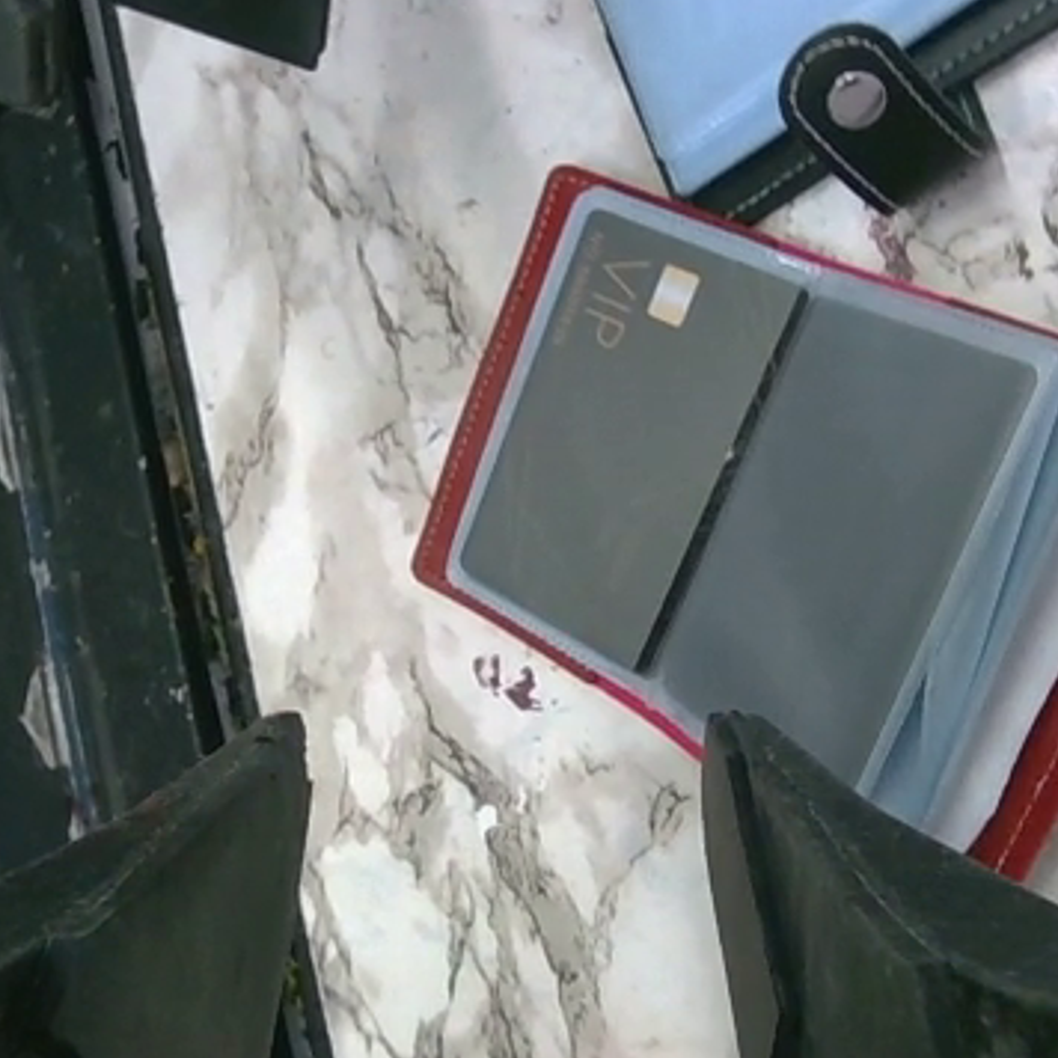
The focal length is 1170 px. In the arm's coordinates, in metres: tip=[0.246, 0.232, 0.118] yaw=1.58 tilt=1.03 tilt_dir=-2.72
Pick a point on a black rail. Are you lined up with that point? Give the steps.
Black rail: pixel (161, 465)
Going straight down, the gripper lands at: (790, 704)
Error right in the picture ≈ -0.223 m
Error up in the picture ≈ 0.069 m
Picture right, in the arm's axes = (cos(yaw), sin(yaw)) = (cos(1.58), sin(1.58)) = (-0.009, 1.000)
Picture up, in the arm's axes = (-sin(yaw), cos(yaw)) = (-1.000, -0.009)
Move = error right × picture right + error up × picture up = -0.223 × (-0.009, 1.000) + 0.069 × (-1.000, -0.009) = (-0.067, -0.224) m
Target = tip + move = (0.246, 0.232) + (-0.067, -0.224) = (0.179, 0.008) m
Distance to move = √((-0.067)² + (-0.224)²) = 0.234 m
Lined up (within 0.02 m)? 0.234 ≥ 0.02, so no
